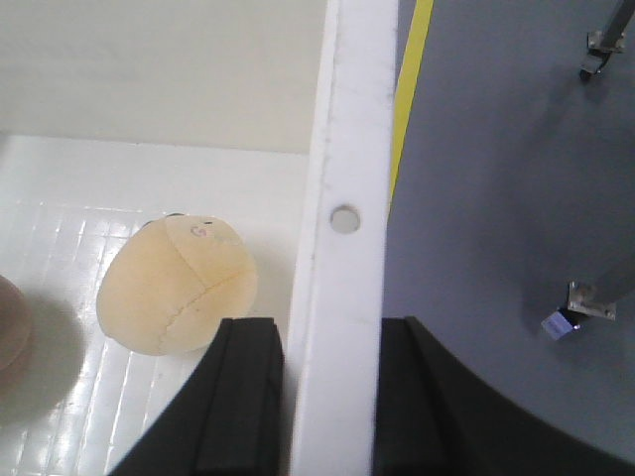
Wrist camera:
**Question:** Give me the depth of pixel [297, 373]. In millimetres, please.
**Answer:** ~93 millimetres

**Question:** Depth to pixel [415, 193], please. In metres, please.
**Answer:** ~1.307 metres

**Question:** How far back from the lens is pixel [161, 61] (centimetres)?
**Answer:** ~27.2 centimetres

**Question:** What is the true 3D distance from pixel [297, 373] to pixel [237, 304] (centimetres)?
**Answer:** ~18.8 centimetres

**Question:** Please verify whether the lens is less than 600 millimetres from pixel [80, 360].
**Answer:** yes

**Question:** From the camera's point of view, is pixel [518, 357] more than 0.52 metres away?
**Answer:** yes

